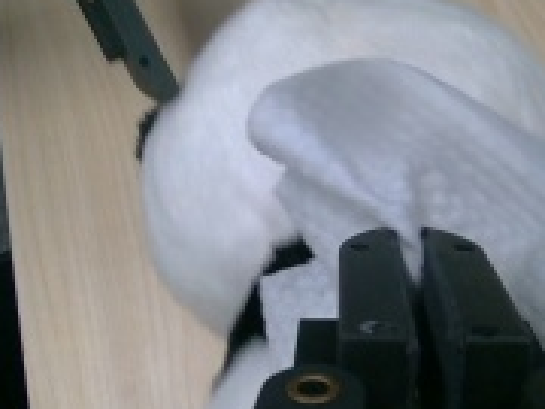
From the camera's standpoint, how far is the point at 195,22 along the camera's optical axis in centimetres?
36.0

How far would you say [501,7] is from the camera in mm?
331

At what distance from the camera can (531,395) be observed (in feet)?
0.218

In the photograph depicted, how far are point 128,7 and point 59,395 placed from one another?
15.0 centimetres

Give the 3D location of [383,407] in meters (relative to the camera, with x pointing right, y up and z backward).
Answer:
(0.013, -0.024, -0.076)

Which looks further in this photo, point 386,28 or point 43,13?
point 43,13

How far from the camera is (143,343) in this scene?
0.265 m

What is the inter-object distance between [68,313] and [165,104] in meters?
0.117

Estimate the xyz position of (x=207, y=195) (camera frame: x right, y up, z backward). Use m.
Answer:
(-0.017, 0.002, -0.180)

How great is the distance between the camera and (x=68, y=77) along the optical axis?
35.3cm

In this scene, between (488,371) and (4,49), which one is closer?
(488,371)

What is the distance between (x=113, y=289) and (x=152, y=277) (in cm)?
1.7

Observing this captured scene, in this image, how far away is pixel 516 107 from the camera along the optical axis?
0.178m

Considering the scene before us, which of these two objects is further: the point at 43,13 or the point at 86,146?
the point at 43,13

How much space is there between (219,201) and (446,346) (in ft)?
0.351

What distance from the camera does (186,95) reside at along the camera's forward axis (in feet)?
0.647

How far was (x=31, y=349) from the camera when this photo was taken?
0.272 m
